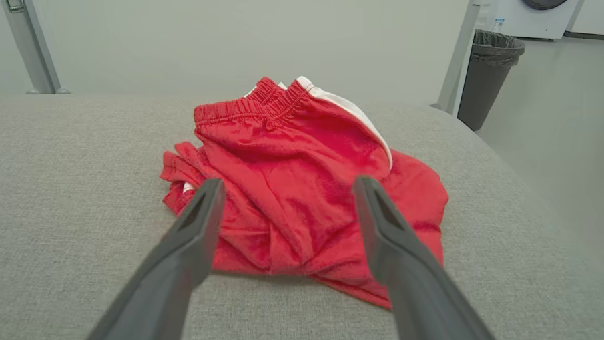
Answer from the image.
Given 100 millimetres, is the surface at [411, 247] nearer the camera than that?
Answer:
yes
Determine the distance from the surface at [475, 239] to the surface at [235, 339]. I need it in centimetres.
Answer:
They're about 19.6 centimetres apart.
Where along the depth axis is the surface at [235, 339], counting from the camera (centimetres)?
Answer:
I'd say 19.5 centimetres.
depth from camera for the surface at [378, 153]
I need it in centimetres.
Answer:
Somewhere near 27.4 centimetres.
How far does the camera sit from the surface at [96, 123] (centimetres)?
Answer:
35.9 centimetres from the camera.
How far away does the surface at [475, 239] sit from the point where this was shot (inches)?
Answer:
I'd say 10.6 inches.
